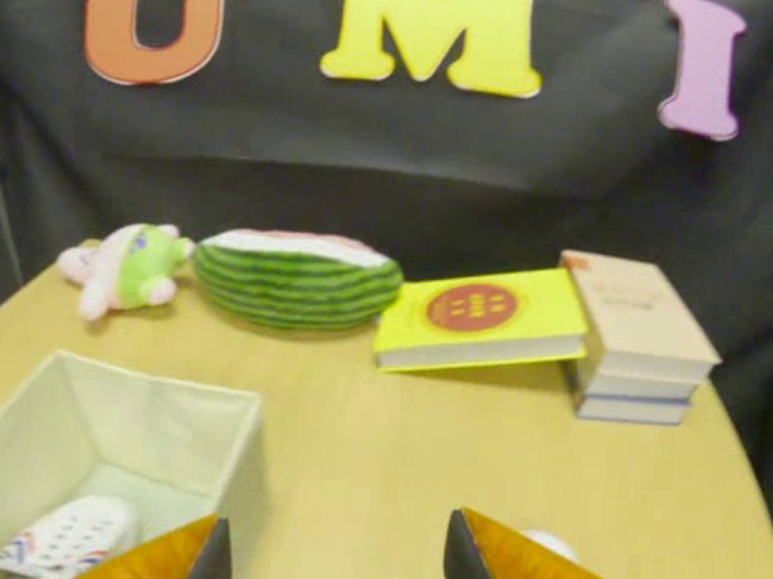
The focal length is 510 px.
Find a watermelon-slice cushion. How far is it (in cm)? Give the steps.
Pixel: (295, 280)
Endpoints: (196, 276), (400, 288)
Size in pixels = √((400 - 196)² + (288 - 276)²) = 204 px
Physical size ≈ 27.9 cm
Distance = focal length × physical size / size in pixels = 510 × 27.9 / 204 = 69.8 cm
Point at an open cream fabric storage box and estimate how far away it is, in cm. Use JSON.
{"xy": [202, 401], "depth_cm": 36.1}
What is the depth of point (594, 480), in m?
0.494
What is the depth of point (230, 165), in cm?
81.9
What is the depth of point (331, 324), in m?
0.680
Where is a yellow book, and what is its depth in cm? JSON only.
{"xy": [480, 320], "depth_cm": 63.3}
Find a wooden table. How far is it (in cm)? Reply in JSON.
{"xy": [421, 490], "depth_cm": 48.6}
